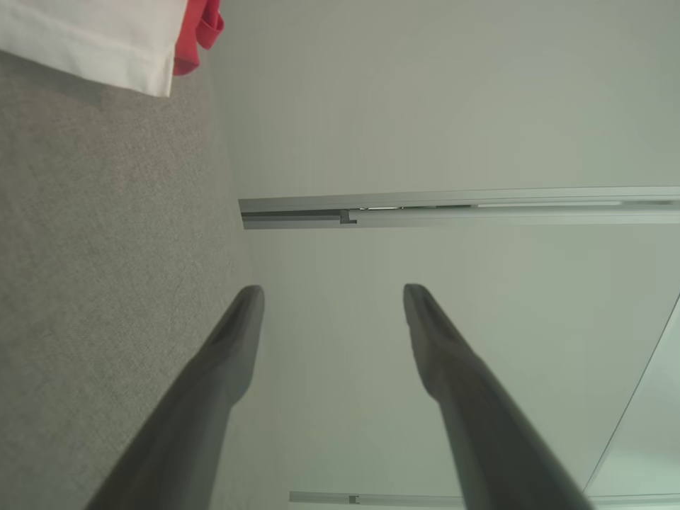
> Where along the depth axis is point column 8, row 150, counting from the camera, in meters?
roughly 0.117 m
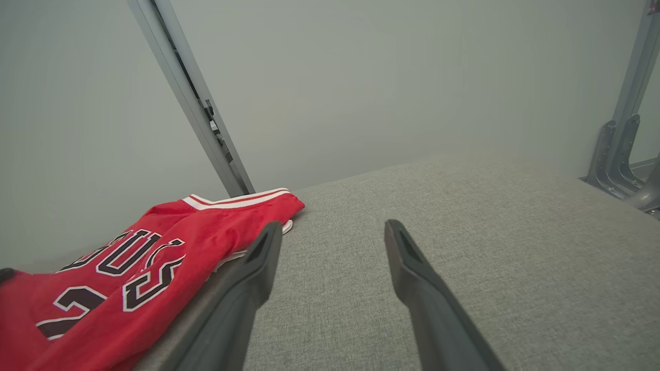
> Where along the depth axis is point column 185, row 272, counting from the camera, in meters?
roughly 0.214 m
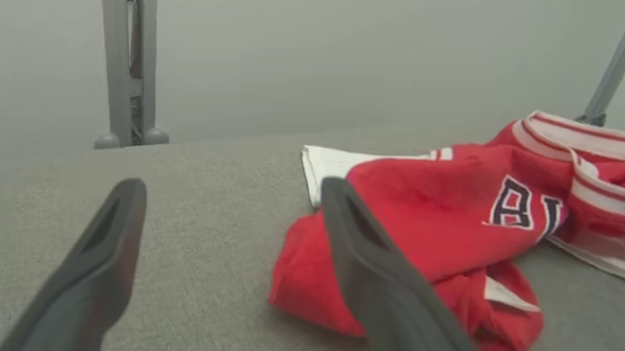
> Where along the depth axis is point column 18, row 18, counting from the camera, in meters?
roughly 0.482 m
